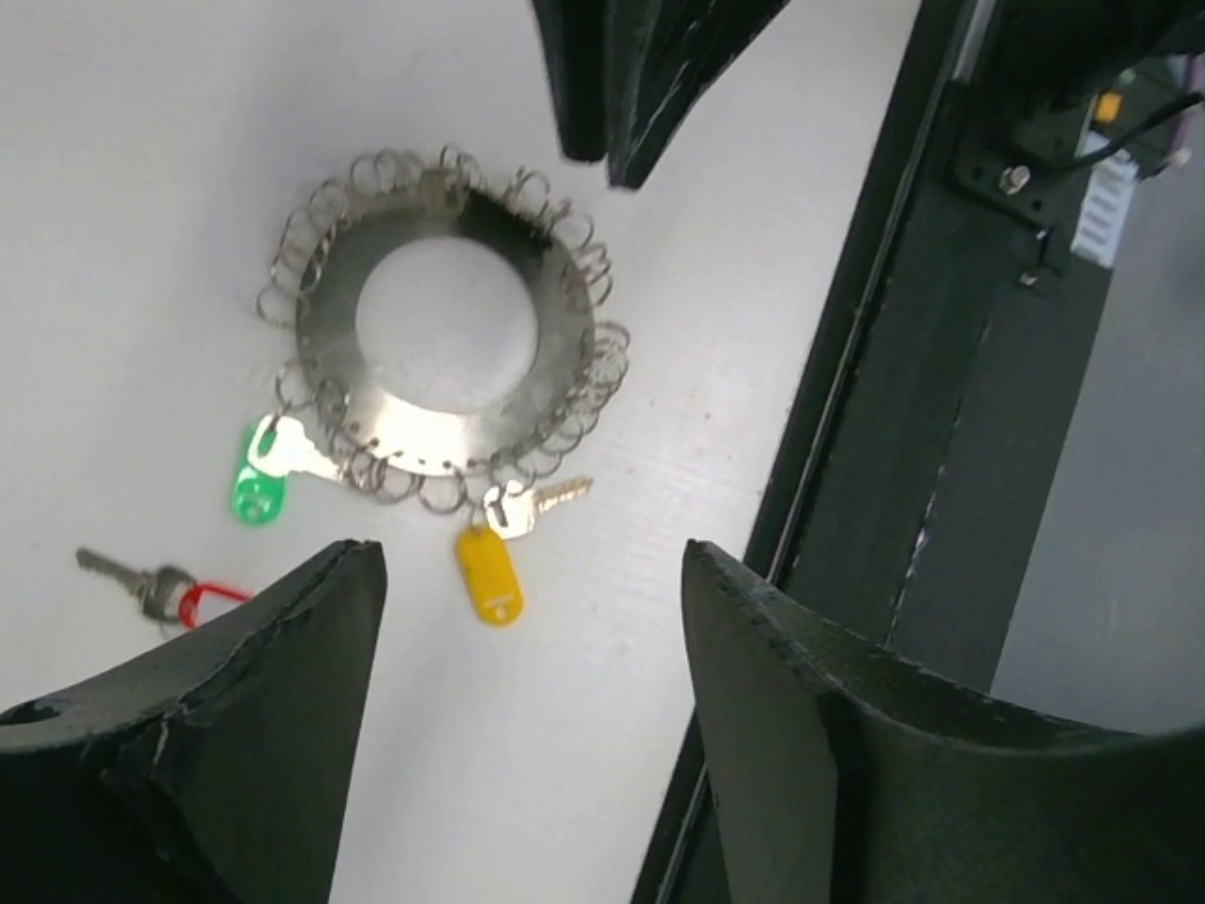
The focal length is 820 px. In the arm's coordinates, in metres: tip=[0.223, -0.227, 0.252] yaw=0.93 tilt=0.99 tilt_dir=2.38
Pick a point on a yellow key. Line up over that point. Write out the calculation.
Yellow key: at (482, 554)
Where the gripper would land: (441, 546)
Offset right in the image ~ 0.019 m
Offset up in the image ~ -0.003 m
Image right, in the arm's axes = (cos(yaw), sin(yaw)) = (cos(0.93), sin(0.93)) = (0.598, 0.802)
Image up, in the arm's axes = (-sin(yaw), cos(yaw)) = (-0.802, 0.598)
Move = offset right * image right + offset up * image up = 0.019 * (0.598, 0.802) + (-0.003) * (-0.802, 0.598) = (0.014, 0.013) m
New position = tip + move = (0.223, -0.227) + (0.014, 0.013) = (0.237, -0.214) m
Distance to move = sqrt(0.014**2 + 0.013**2) = 0.019 m
Lined up to begin with (within 0.02 m)? 0.019 < 0.02, so yes
